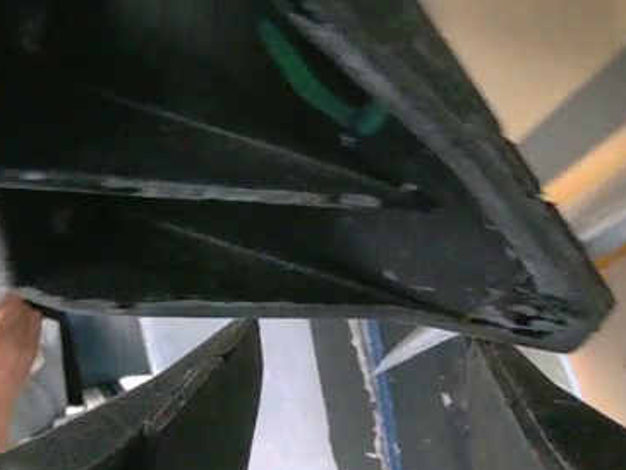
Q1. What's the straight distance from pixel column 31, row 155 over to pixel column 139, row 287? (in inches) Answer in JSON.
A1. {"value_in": 0.9}

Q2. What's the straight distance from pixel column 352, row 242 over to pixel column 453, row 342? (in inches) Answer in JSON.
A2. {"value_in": 5.7}

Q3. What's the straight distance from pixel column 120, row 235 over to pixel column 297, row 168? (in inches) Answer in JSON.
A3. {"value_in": 1.1}

